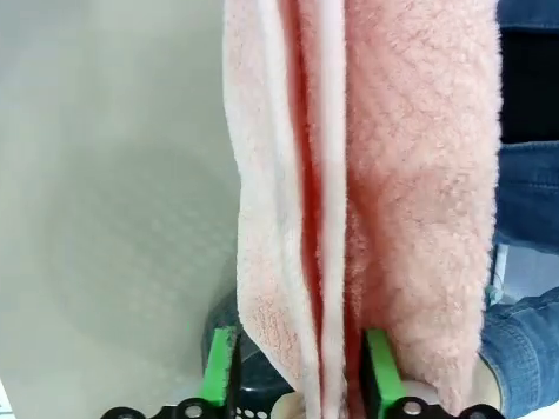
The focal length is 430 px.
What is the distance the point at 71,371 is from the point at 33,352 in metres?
0.058

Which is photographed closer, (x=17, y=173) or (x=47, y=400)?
(x=17, y=173)

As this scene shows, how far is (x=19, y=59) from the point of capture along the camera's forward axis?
420 mm

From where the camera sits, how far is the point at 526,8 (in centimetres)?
35.2

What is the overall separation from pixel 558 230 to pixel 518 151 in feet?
0.310

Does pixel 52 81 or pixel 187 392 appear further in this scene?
pixel 187 392

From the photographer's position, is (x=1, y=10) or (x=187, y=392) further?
(x=187, y=392)

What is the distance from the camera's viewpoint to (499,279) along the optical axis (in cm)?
190.1

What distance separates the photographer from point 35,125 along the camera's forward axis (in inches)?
17.40

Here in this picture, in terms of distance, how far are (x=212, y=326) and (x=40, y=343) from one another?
236mm

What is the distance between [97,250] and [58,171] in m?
0.108

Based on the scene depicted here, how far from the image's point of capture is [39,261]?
46.7 cm

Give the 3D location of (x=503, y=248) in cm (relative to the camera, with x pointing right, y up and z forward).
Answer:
(111.4, -18.0, 191.5)

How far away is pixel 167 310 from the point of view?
529 mm

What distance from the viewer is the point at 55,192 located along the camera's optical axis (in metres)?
0.462

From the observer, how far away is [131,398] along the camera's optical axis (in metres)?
0.531

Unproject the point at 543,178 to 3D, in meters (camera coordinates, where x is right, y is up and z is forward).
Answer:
(0.268, 0.037, 0.377)

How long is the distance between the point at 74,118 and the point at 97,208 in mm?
112

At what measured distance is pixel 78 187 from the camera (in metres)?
0.470

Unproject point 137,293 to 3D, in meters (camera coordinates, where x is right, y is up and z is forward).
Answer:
(-0.182, -0.105, 0.513)

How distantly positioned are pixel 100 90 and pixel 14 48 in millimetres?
126
